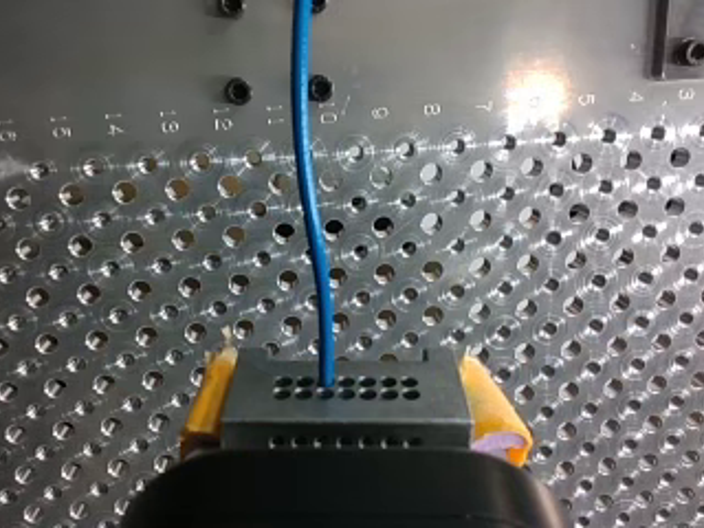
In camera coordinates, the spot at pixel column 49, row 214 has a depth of 25.5 cm.
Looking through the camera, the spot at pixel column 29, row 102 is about 24.4 cm away.
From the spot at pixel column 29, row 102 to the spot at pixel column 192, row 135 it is 5.9 cm.
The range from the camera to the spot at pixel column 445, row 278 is 27.7 cm.
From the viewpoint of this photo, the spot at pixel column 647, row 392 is 29.9 cm away.
